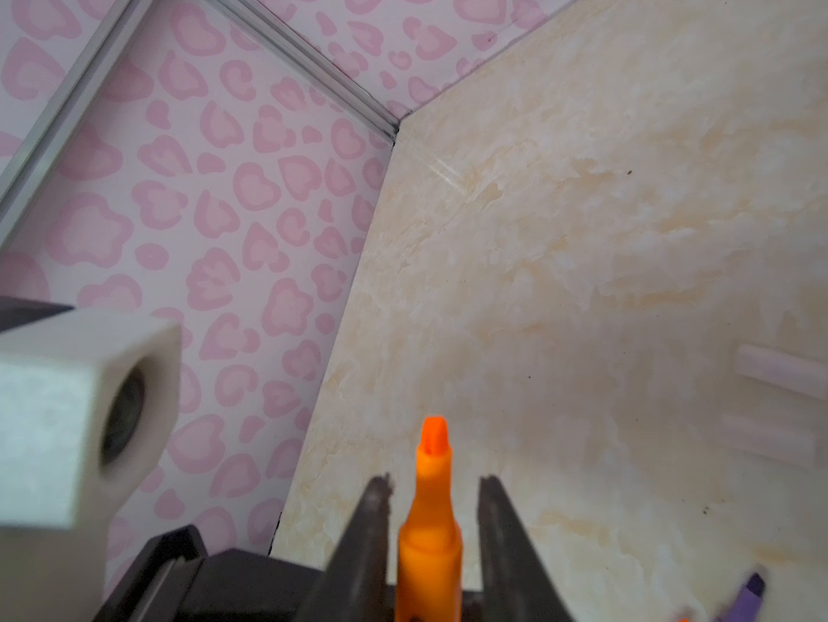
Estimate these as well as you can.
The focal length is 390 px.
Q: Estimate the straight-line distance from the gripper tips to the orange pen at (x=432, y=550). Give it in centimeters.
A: 1.6 centimeters
